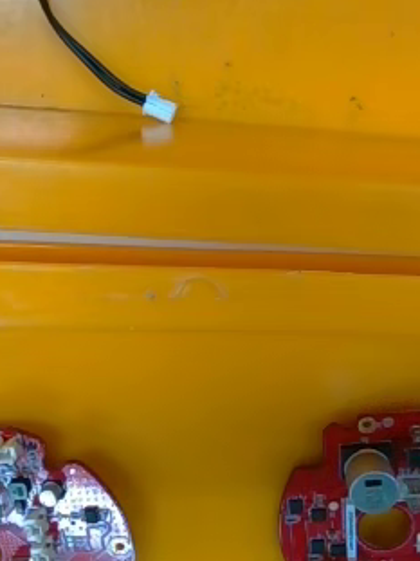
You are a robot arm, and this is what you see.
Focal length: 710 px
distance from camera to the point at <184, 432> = 23.5 cm
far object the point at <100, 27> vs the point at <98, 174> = the point at <100, 27>
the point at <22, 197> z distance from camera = 14.2 cm
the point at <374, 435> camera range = 23.6 cm
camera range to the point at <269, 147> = 18.4 cm
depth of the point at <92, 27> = 19.5 cm
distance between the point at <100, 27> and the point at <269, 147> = 5.8 cm
